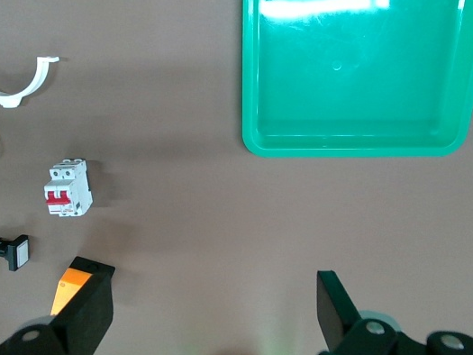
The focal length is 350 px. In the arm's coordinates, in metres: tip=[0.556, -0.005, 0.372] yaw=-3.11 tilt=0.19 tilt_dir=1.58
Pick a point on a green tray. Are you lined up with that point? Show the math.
Green tray: at (364, 50)
Spot straight below the gripper: (227, 114)
Gap right in the picture ≈ 0.197 m
Gap up in the picture ≈ 0.089 m
Picture right, in the arm's axes = (cos(yaw), sin(yaw)) = (cos(-3.11), sin(-3.11)) = (-1.000, -0.032)
Picture up, in the arm's axes = (-sin(yaw), cos(yaw)) = (0.032, -1.000)
Move = gap right × picture right + gap up × picture up = 0.197 × (-1.000, -0.032) + 0.089 × (0.032, -1.000) = (-0.194, -0.095) m
Target = tip + move = (0.556, -0.005) + (-0.194, -0.095) = (0.362, -0.100) m
Length of the move = √((-0.194)² + (-0.095)²) = 0.216 m
Lined up (within 0.02 m)? 0.216 ≥ 0.02, so no
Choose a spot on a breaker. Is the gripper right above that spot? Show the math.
Breaker: at (68, 192)
Spot straight below the gripper: (227, 114)
Gap right in the picture ≈ -0.226 m
Gap up in the picture ≈ -0.095 m
Picture right, in the arm's axes = (cos(yaw), sin(yaw)) = (cos(-3.11), sin(-3.11)) = (-1.000, -0.032)
Picture up, in the arm's axes = (-sin(yaw), cos(yaw)) = (0.032, -1.000)
Move = gap right × picture right + gap up × picture up = -0.226 × (-1.000, -0.032) + (-0.095) × (0.032, -1.000) = (0.223, 0.102) m
Target = tip + move = (0.556, -0.005) + (0.223, 0.102) = (0.779, 0.097) m
Length of the move = √(0.223² + 0.102²) = 0.245 m
Lined up (within 0.02 m)? 0.245 ≥ 0.02, so no
